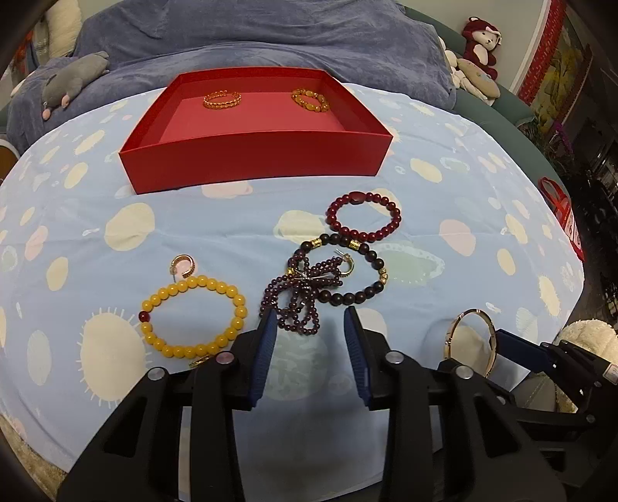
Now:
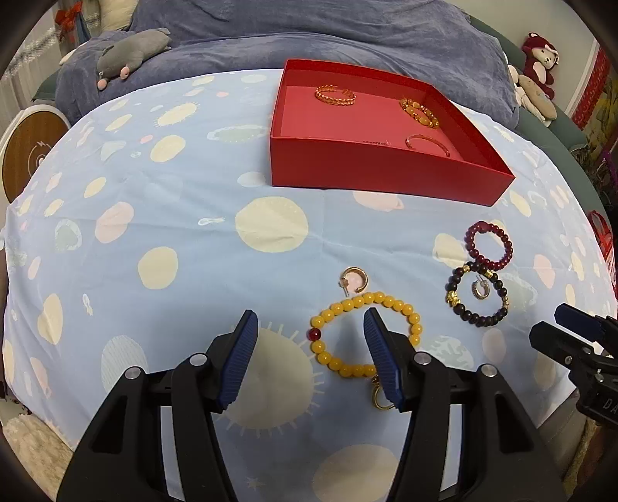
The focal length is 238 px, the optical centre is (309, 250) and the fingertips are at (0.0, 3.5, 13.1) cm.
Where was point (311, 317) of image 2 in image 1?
[143, 302]
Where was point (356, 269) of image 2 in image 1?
[185, 256]
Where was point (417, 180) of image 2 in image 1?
[278, 161]
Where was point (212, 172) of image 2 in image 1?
[99, 191]
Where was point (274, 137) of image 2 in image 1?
[122, 152]
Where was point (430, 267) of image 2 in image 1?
[269, 246]
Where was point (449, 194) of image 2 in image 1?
[318, 169]
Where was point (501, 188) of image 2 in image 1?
[381, 152]
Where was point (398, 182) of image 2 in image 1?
[257, 167]
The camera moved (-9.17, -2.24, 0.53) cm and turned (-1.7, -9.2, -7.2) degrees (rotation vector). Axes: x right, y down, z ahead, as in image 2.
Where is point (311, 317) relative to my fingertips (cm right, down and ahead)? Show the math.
Match in image 1: (143, 302)
Lens distortion: too large to triangulate
Estimated depth ≈ 13.9 cm
Right of the camera = (x − centre x) × depth / focal length = (311 − 309) × 13.9 / 238 = 0.1 cm
Down from the camera = (y − centre y) × depth / focal length = (317 − 250) × 13.9 / 238 = 3.9 cm
Offset = (right, down, depth) − fingertips = (0.1, 3.9, 13.9) − (0.0, 3.5, 13.1) = (0.1, 0.4, 0.8) cm
Between the fingers? maybe
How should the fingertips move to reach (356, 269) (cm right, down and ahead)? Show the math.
Match in image 1: (185, 256)
Lens distortion: too large to triangulate
Estimated depth ≈ 15.6 cm
Right of the camera = (x − centre x) × depth / focal length = (356 − 309) × 15.6 / 238 = 3.1 cm
Down from the camera = (y − centre y) × depth / focal length = (269 − 250) × 15.6 / 238 = 1.2 cm
Offset = (right, down, depth) − fingertips = (3.1, 1.2, 15.6) − (0.0, 3.5, 13.1) = (3.1, -2.3, 2.5) cm
Between the fingers? no
